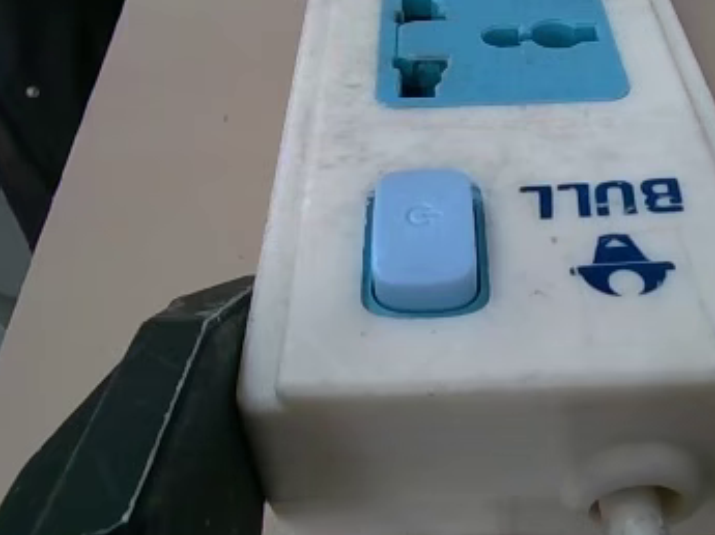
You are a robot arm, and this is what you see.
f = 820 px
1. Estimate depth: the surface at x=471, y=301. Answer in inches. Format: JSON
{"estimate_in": 3.1}
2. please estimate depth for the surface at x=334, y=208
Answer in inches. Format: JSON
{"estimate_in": 3.5}
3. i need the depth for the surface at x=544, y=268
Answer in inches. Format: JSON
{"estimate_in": 3.2}
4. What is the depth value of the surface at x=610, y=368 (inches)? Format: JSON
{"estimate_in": 2.8}
